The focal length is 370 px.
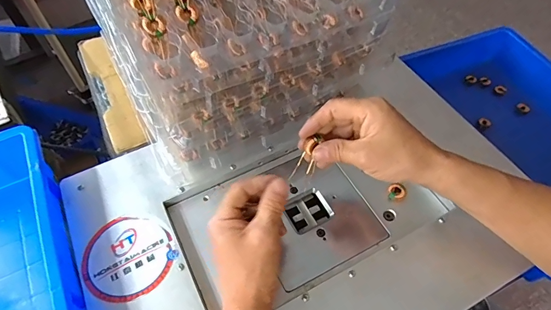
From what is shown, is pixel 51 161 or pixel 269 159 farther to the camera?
pixel 51 161

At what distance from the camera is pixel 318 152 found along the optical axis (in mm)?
382

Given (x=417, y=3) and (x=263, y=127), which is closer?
(x=263, y=127)

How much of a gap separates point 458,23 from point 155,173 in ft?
5.620

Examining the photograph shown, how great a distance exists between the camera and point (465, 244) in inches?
16.25

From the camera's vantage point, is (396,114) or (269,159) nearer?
(396,114)

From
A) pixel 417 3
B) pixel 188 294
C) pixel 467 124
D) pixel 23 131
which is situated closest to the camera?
pixel 188 294

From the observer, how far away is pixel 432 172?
341 mm

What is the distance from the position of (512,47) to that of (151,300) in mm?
763

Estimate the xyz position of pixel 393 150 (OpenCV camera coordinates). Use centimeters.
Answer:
(10.9, -0.4, 34.4)

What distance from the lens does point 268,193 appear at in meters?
0.365

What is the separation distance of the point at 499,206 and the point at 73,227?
0.447 m

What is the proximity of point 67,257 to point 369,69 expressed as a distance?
44.7 centimetres

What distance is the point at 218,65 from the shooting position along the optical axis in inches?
15.32

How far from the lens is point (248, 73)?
0.416m

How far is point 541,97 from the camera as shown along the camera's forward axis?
2.231ft

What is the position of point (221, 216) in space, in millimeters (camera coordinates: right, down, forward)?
(-52, 58, 357)

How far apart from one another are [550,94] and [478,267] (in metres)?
0.447

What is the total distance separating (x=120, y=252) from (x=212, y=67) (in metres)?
0.224

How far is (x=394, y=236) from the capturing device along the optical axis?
428 mm

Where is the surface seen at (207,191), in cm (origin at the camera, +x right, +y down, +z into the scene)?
(-8.5, 4.6, 46.7)

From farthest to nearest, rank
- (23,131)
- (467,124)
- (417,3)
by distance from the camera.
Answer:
(417,3), (467,124), (23,131)

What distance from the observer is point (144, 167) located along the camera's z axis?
0.468 meters
